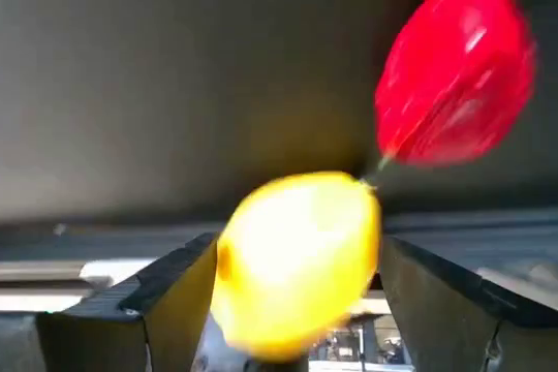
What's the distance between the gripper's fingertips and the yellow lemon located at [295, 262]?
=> Roughly 0.9 centimeters.
